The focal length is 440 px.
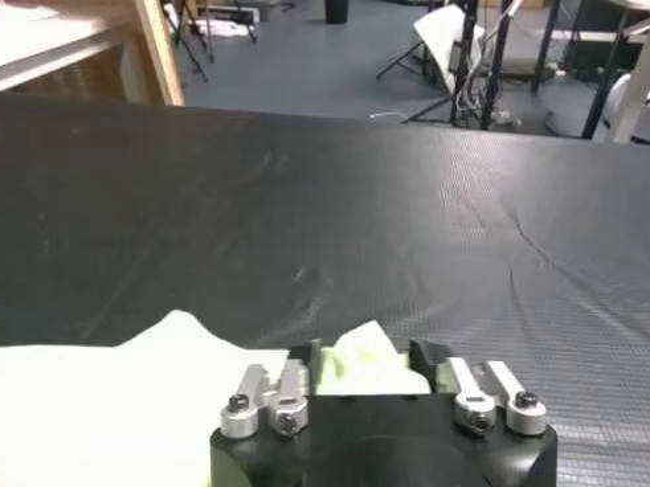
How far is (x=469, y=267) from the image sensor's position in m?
0.281

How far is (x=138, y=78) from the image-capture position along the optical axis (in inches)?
44.37

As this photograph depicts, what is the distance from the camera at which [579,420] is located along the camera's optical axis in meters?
0.195

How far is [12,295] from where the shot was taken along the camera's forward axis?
0.893 ft

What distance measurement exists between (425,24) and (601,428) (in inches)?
118.24

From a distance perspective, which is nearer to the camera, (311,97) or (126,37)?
(126,37)

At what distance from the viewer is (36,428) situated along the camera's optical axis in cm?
19.9

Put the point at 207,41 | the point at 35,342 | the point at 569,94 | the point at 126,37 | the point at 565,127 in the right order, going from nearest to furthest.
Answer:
the point at 35,342
the point at 126,37
the point at 565,127
the point at 569,94
the point at 207,41

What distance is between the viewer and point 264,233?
1.036ft

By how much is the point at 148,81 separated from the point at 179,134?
797mm

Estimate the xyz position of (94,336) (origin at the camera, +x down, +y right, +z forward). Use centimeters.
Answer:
(5.1, -12.6, 24.4)

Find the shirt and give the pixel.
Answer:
(80, 396)

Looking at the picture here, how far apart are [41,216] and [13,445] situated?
20.0 centimetres

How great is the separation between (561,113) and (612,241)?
2.704 metres

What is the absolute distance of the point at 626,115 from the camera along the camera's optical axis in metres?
1.296

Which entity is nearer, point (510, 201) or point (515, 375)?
point (515, 375)

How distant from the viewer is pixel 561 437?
18.8cm

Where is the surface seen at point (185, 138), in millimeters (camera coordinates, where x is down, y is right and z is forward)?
(-105, -138, 445)
